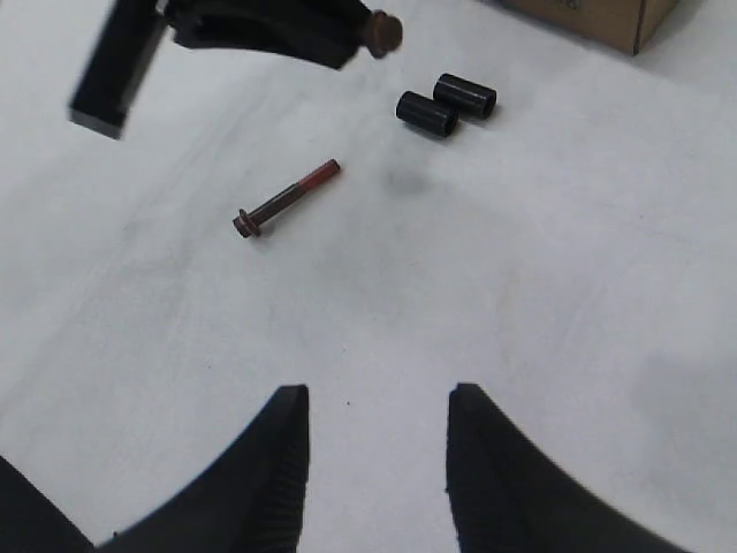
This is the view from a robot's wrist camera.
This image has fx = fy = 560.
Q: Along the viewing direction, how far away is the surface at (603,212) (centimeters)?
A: About 29.3 cm.
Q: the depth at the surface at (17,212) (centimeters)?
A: About 42.7 cm.
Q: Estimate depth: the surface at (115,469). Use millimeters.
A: It's about 333 mm away.
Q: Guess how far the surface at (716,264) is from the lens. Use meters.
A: Approximately 0.268 m.
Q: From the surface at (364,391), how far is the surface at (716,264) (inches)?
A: I'd say 7.2 in.
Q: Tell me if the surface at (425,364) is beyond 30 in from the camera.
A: no
